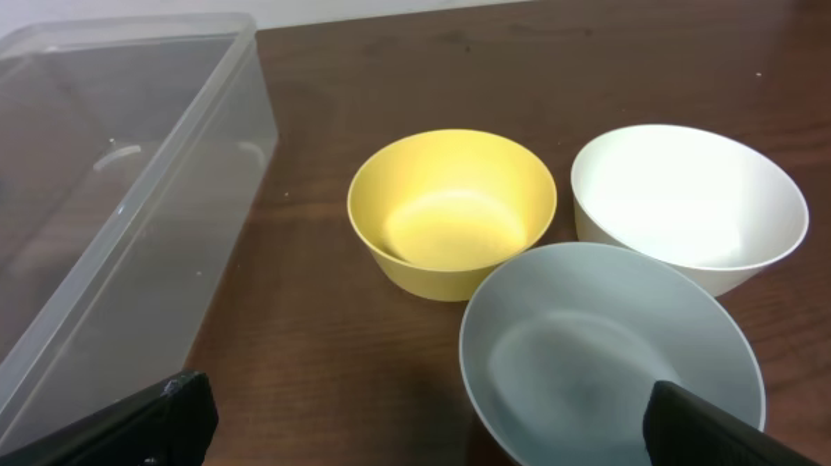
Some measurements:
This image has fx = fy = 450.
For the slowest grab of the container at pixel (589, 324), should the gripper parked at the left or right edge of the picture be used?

left

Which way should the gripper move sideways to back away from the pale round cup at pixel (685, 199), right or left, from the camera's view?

left

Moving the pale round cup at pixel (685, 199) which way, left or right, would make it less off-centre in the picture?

left

